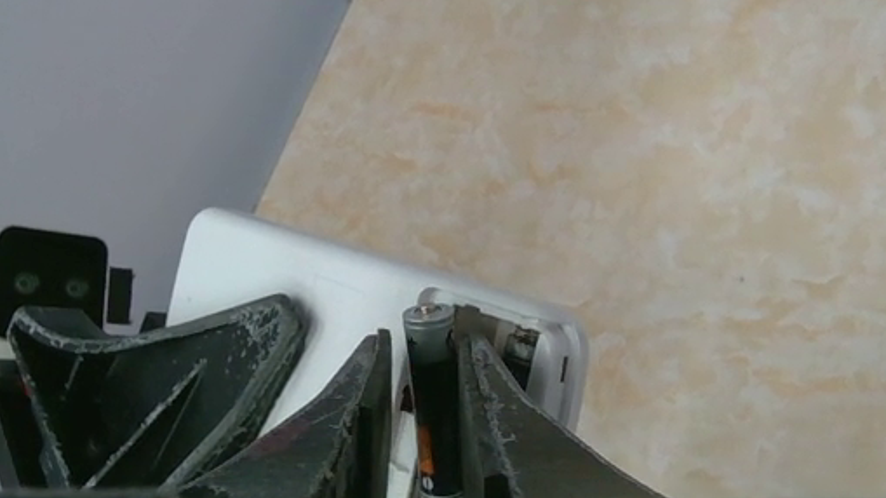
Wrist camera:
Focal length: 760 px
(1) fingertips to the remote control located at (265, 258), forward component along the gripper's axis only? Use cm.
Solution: Around 4.0 cm.
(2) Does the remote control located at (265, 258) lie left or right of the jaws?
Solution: Left.
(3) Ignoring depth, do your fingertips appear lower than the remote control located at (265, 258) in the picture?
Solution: Yes.
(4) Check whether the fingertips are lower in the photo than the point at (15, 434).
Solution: No.
